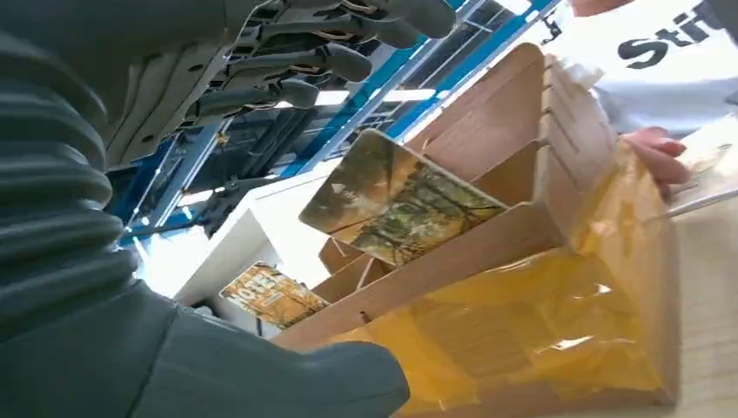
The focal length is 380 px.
How distant is point column 340, row 266 from point column 495, row 79?
A) 4.6 cm B) 17.7 cm C) 9.0 cm D) 34.7 cm
Answer: B) 17.7 cm
Find the depth of point column 669, row 155.
A) 46.2 cm B) 25.4 cm
Answer: B) 25.4 cm
What depth would a depth sensor at the camera report for point column 363, row 300?
A) 48.3 cm B) 24.5 cm C) 34.4 cm D) 17.5 cm
Answer: D) 17.5 cm
Determine the distance from point column 363, row 300 to point column 670, row 176.
A) 22.4 cm B) 10.7 cm
Answer: A) 22.4 cm
Which has more distance from the camera: point column 495, row 79 or point column 340, row 266?
A) point column 340, row 266 B) point column 495, row 79
Answer: A) point column 340, row 266
In this picture, how far from the camera is point column 670, row 176?
A) 24.7 cm B) 36.4 cm
Answer: A) 24.7 cm
